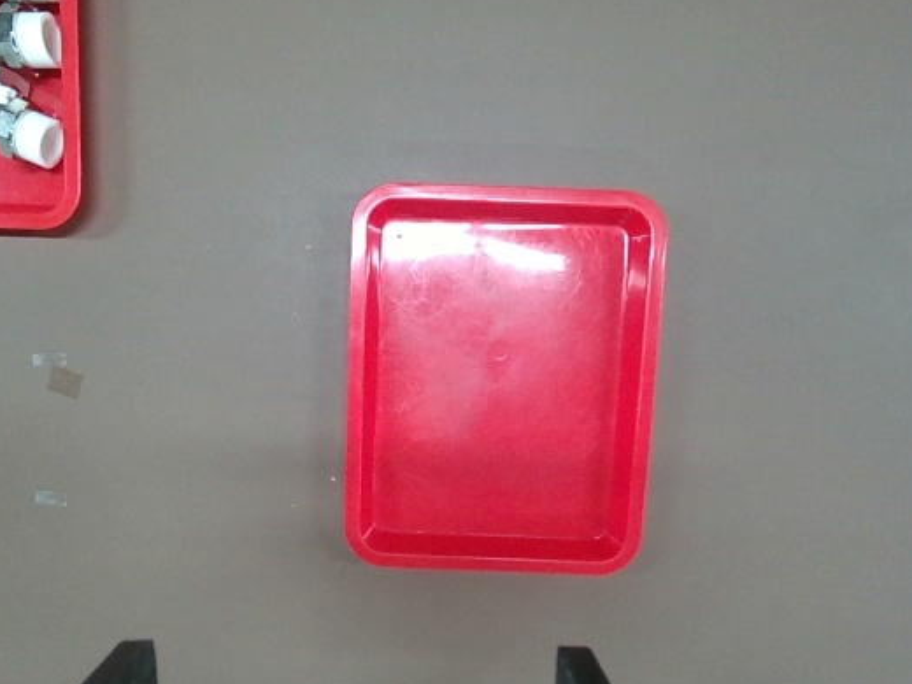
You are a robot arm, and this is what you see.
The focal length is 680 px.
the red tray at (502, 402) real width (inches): 10
